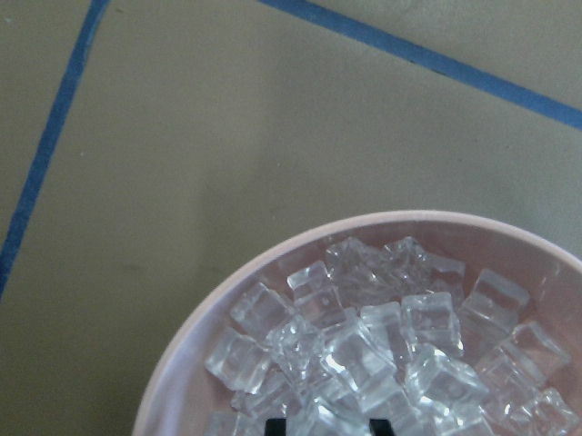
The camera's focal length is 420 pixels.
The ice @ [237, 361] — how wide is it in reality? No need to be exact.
Approximately 27 mm.
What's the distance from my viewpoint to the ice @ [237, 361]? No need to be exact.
198 mm, roughly.
